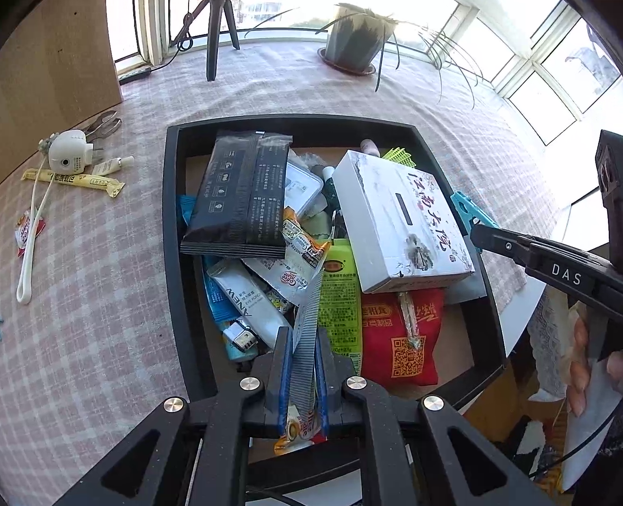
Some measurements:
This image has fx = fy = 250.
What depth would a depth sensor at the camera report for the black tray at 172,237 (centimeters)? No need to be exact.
About 17 cm.
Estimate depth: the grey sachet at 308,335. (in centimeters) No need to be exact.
About 11 cm.
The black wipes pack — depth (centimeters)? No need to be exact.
About 19 cm.
